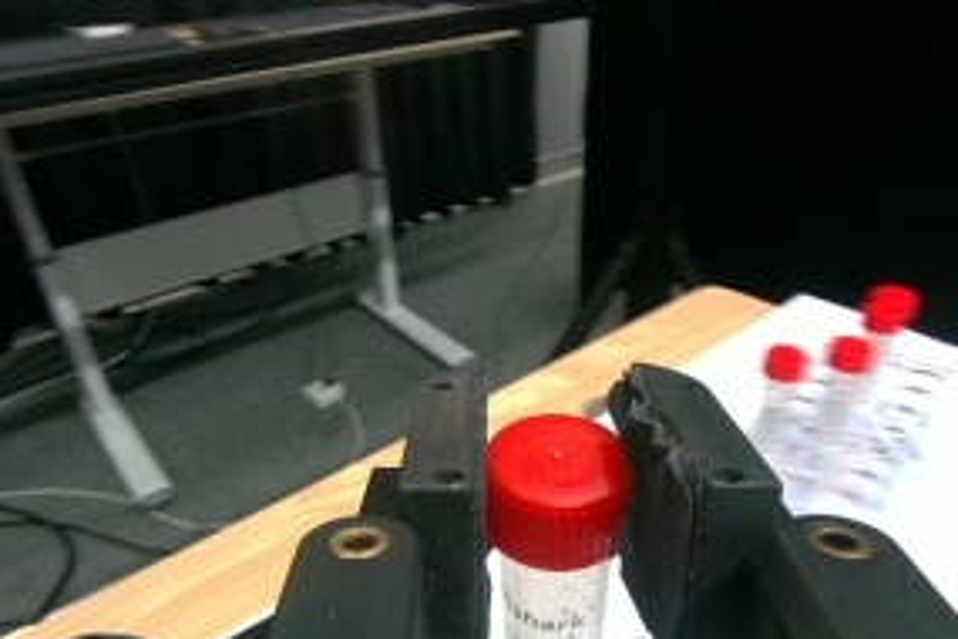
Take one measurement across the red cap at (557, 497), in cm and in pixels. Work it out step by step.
Physical span: about 2.0 cm
Edges: (557, 415), (557, 570)
Span in pixels = 570 - 415 = 155 px
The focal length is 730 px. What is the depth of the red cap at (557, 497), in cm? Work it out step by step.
Distance from the camera = focal length * physical span / span in pixels = 730 * 2.0 / 155 = 9.4 cm
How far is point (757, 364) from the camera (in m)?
0.59
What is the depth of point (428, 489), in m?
0.07
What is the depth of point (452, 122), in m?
2.40
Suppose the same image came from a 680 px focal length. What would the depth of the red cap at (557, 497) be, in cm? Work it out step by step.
Distance from the camera = focal length * physical span / span in pixels = 680 * 2.0 / 155 = 8.8 cm
